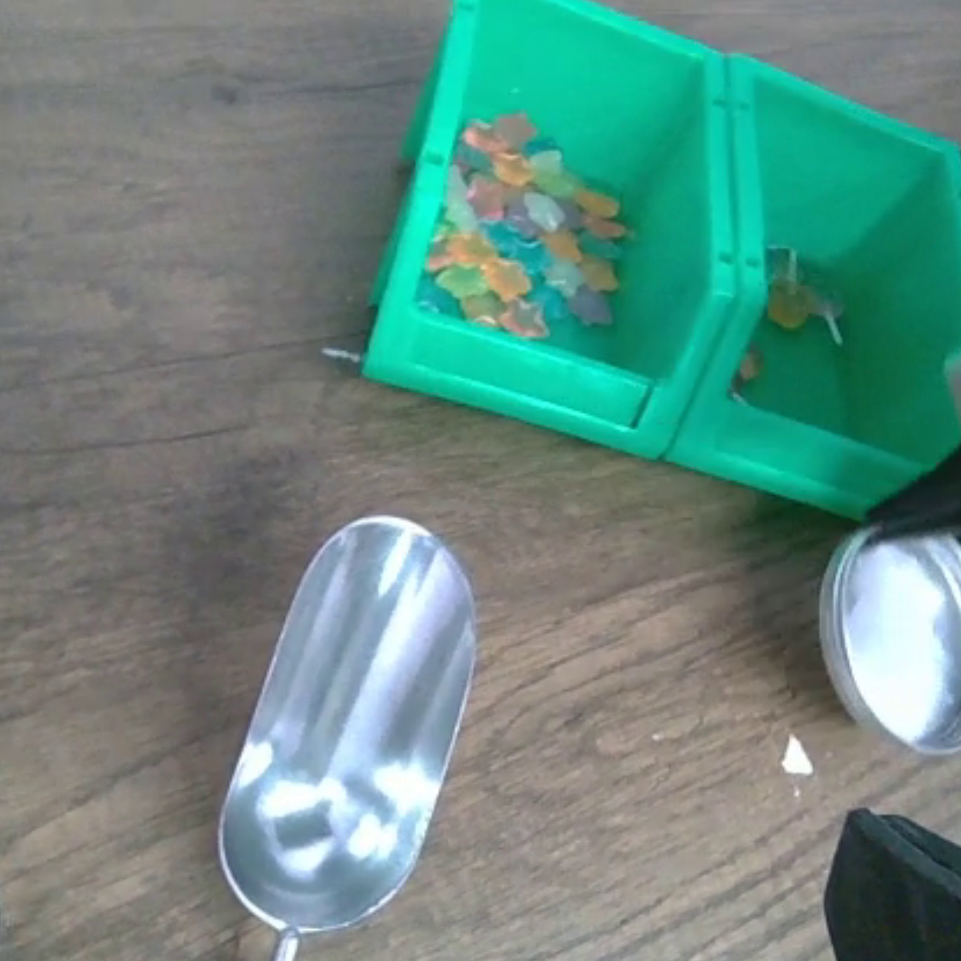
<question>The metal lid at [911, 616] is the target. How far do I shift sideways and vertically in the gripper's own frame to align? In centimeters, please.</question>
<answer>Go 19.1 centimeters right and 9.8 centimeters down.</answer>
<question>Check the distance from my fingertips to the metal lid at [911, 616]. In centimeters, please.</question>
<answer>Close to 31.4 centimeters.</answer>
